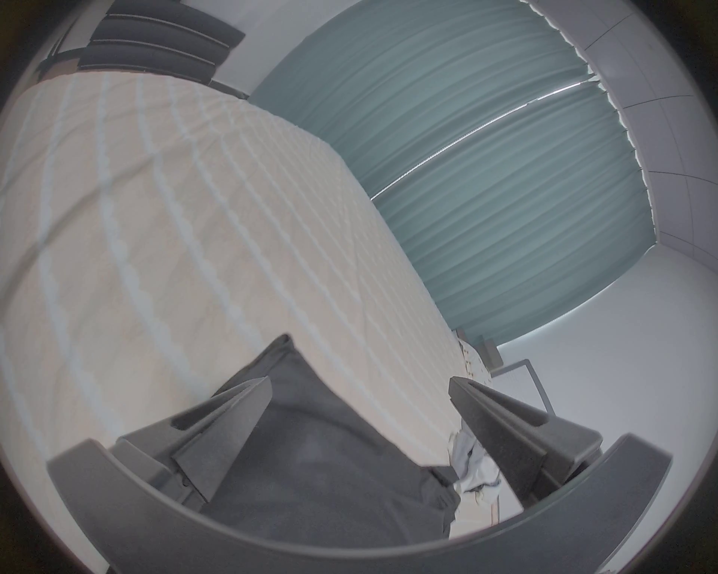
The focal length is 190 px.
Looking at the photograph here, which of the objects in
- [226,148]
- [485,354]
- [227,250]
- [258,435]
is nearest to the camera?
[258,435]

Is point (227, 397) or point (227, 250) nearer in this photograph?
point (227, 397)

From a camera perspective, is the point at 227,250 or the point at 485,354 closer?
the point at 227,250

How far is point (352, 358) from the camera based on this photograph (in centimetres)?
30.7

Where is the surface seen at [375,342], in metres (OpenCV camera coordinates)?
(0.034, 0.113, 0.387)

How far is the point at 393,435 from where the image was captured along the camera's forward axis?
0.947ft

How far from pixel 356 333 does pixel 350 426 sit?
0.163m

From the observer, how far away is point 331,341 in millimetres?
289

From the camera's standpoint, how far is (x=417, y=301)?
849 mm

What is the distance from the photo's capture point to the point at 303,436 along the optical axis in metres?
0.170

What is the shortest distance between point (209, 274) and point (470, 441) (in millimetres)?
737

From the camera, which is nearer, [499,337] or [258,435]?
[258,435]

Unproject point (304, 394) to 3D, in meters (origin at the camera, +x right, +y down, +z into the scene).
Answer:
(-0.060, 0.118, 0.194)

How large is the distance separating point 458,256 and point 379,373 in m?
1.326

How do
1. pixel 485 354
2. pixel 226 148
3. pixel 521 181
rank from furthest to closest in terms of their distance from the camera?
1. pixel 485 354
2. pixel 521 181
3. pixel 226 148

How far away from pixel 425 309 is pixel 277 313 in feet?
2.615

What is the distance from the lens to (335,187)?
65.8 centimetres

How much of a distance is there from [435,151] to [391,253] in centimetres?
93.1

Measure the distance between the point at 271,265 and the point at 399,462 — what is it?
375mm

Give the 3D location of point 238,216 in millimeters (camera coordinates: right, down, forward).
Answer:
(-171, -100, 242)

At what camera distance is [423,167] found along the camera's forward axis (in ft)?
3.976

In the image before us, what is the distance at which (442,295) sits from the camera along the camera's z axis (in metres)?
1.544

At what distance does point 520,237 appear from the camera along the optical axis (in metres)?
1.174
